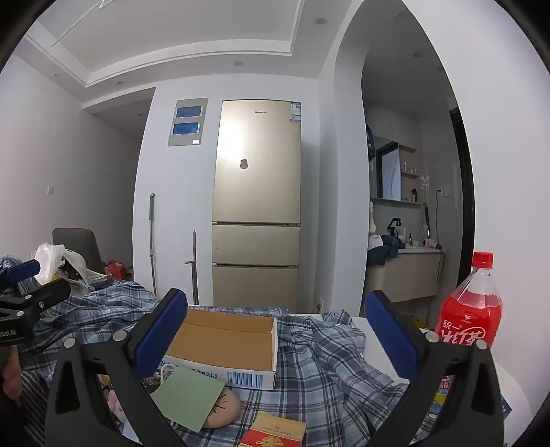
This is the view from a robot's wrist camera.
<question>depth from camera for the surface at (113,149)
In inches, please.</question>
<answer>approximately 98.3 in</answer>
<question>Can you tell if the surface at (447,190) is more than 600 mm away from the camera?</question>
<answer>yes</answer>
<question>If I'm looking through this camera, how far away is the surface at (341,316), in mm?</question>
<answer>approximately 461 mm</answer>
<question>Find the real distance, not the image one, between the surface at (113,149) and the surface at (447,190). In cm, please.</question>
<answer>approximately 443.9 cm</answer>
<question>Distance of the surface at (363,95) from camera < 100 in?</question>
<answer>yes</answer>
